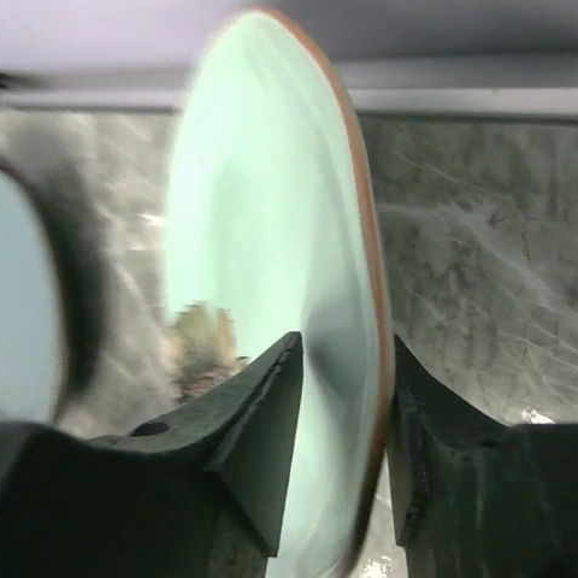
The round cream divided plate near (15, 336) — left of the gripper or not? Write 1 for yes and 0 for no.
1
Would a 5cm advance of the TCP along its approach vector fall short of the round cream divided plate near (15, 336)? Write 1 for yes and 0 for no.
1
